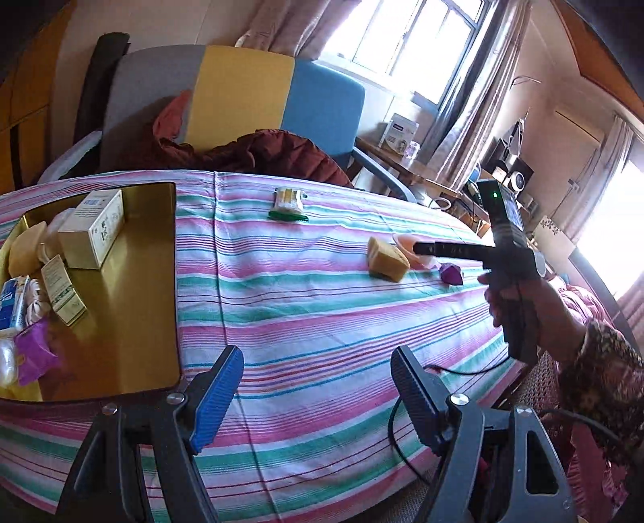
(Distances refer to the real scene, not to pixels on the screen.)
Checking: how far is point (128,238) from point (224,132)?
roughly 77.3 centimetres
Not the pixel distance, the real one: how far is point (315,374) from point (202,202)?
roughly 30.2 centimetres
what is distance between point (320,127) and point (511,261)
roughly 99.9 centimetres
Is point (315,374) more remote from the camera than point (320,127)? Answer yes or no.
no
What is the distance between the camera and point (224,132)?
roughly 79.5 centimetres
